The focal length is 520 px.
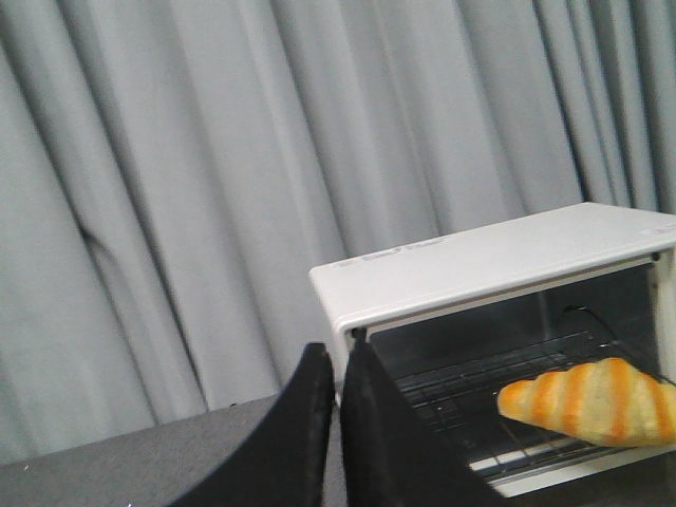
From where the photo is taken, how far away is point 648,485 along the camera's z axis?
1.436 feet

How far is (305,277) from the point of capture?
75.2cm

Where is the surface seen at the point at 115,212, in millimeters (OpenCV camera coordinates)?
(-285, -25, 671)

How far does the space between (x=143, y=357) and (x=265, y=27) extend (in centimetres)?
47.0

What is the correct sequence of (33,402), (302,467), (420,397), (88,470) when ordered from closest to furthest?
1. (302,467)
2. (420,397)
3. (88,470)
4. (33,402)

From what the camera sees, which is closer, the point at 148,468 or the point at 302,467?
the point at 302,467

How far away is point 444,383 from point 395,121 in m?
0.367

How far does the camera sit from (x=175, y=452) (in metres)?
0.653

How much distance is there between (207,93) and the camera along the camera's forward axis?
696mm

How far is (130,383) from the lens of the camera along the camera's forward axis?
0.717 m

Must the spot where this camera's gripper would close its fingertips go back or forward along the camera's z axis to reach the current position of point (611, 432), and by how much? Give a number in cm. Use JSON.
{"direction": "forward", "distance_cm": 26.6}

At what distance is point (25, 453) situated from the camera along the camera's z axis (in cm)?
72.4

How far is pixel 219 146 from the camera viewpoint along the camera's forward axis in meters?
0.710

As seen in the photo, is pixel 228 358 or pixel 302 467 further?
pixel 228 358

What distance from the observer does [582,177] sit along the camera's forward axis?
0.800m

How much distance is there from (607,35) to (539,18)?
103 mm

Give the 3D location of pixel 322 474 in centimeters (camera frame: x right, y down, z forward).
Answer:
(-0.2, 3.2, 6.9)

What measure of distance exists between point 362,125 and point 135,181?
1.021 feet

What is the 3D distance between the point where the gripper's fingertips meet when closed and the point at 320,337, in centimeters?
66.5

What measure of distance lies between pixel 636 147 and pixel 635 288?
1.266 feet

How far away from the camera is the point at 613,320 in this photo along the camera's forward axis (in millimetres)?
533

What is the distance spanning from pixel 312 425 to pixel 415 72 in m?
0.714

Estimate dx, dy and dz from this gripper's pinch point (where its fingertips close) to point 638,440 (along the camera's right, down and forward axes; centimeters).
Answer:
(21.7, 11.8, 26.3)

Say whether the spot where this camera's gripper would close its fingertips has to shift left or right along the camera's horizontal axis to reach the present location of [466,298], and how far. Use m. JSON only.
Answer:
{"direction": "right", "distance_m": 0.101}

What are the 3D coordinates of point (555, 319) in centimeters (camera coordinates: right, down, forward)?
(24.9, 10.0, 60.4)

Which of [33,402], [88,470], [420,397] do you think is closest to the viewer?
[420,397]
